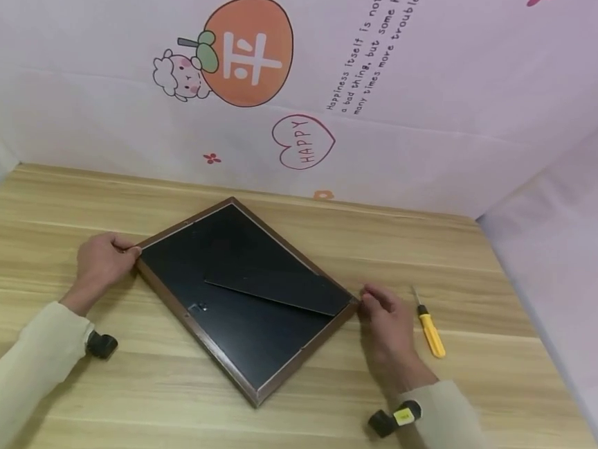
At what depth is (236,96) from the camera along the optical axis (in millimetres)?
488

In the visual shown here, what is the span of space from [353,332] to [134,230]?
0.410 m

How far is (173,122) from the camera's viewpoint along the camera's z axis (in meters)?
0.535

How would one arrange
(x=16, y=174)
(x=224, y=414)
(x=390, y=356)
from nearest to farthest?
(x=224, y=414), (x=390, y=356), (x=16, y=174)

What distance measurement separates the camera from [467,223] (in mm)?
801

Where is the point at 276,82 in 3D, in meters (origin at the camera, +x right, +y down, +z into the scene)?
(-0.033, -0.229, 0.474)

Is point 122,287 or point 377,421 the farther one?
point 122,287

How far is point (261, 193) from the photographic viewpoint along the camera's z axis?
27.22 inches

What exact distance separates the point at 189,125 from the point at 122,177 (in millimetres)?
218

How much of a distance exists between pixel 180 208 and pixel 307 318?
31.6cm

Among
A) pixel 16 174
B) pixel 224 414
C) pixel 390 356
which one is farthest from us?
pixel 16 174

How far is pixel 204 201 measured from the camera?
24.79 inches

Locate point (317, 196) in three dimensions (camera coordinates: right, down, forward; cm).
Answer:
(3.8, -6.7, 72.9)

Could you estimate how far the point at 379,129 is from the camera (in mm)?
560

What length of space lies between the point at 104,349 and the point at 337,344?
13.28 inches

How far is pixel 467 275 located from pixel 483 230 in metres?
0.190

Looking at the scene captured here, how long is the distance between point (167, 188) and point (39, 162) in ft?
0.884

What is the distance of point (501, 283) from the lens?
69.9cm

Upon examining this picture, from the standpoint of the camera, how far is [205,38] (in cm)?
41.1

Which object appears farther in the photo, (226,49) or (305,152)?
(305,152)

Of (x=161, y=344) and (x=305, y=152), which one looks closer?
(x=161, y=344)

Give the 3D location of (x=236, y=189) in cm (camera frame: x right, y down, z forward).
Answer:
(-13.3, -8.3, 68.2)

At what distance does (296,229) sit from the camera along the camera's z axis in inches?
24.90
